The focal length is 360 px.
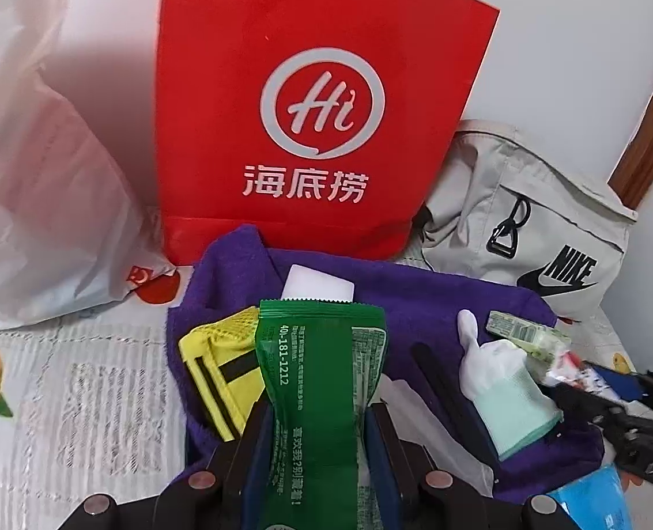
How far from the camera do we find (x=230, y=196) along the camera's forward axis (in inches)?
10.38

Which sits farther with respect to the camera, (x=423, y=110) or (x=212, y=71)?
(x=423, y=110)

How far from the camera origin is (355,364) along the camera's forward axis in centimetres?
13.3

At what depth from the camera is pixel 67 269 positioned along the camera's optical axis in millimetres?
195

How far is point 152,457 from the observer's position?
0.18 metres

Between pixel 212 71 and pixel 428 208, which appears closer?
pixel 212 71

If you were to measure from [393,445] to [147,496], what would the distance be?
0.17 m

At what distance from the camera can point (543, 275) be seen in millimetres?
336

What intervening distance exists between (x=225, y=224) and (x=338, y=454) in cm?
21.8

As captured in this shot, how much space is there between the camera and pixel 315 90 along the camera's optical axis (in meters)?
0.22

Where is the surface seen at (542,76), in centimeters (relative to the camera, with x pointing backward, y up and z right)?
(-35.7, 26.2, 27.9)

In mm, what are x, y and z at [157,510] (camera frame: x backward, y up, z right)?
(-57, -52, -38)

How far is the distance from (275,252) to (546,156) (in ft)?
0.92

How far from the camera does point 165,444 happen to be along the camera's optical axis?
0.18 metres

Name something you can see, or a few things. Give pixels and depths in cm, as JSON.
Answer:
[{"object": "rumpled purple fleece towel", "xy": [440, 292], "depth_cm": 32.2}, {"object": "long green foil packet", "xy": [316, 442], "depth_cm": 10.6}]

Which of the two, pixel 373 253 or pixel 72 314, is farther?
pixel 373 253

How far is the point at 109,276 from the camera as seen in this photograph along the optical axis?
0.23 metres

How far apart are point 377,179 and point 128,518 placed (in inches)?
10.70
